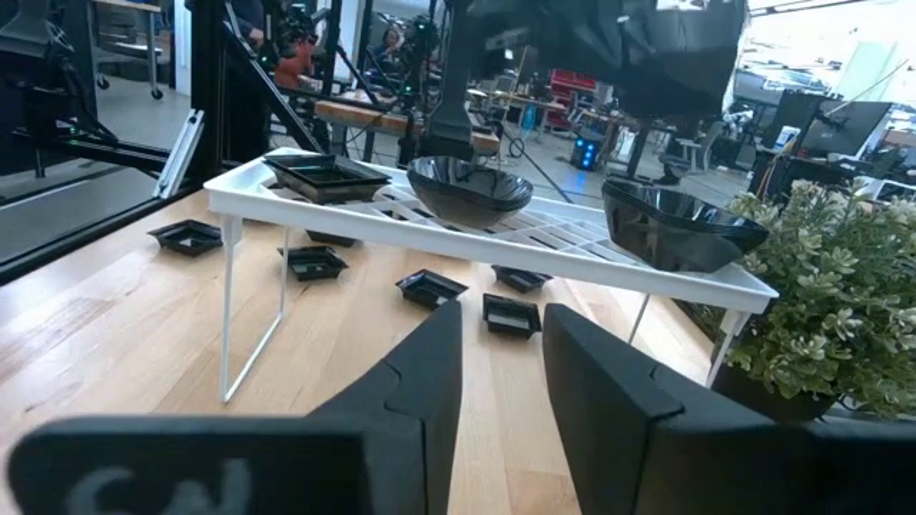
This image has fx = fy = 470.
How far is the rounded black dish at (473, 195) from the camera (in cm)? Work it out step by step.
Real size ~ 6.8 cm
Opposite edges: (408, 177), (519, 208)
Apparent size = sqrt((519 - 408)**2 + (208 - 177)**2) = 115 px
Distance from the camera = focal length * real size / apparent size = 470 * 6.8 / 115 = 27.8 cm
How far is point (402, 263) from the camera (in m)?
0.56
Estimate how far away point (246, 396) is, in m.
0.30
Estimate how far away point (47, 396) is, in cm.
27.1
